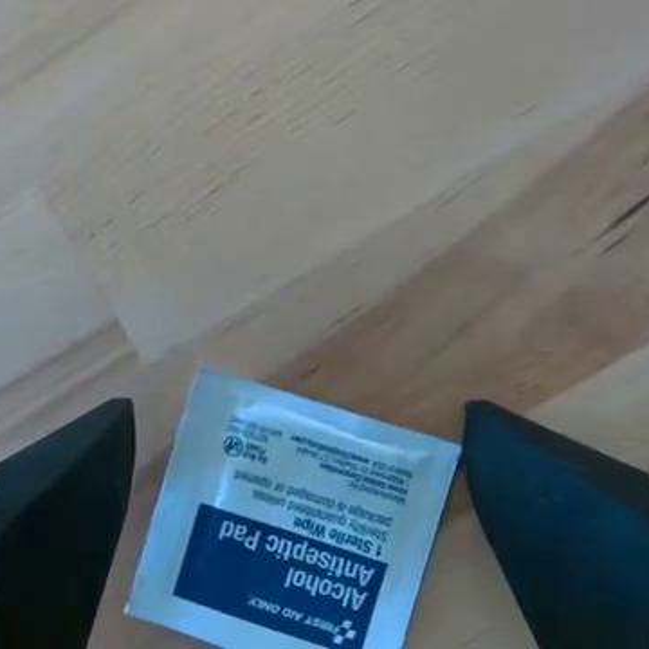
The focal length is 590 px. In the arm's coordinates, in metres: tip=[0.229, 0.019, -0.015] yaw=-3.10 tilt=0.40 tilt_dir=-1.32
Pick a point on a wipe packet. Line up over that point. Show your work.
Wipe packet: at (287, 514)
Spot straight below the gripper: (308, 431)
Offset right in the image ≈ -0.003 m
Offset up in the image ≈ -0.012 m
Image right, in the arm's axes = (cos(yaw), sin(yaw)) = (cos(-3.10), sin(-3.10)) = (-0.999, -0.042)
Image up, in the arm's axes = (-sin(yaw), cos(yaw)) = (0.042, -0.999)
Move = offset right * image right + offset up * image up = -0.003 * (-0.999, -0.042) + (-0.012) * (0.042, -0.999) = (0.002, 0.012) m
Target = tip + move = (0.229, 0.019) + (0.002, 0.012) = (0.231, 0.031) m
Length of the move = sqrt(0.002^2 + 0.012^2) = 0.012 m
Lined up already (within 0.02 m)? 0.012 < 0.02, so yes
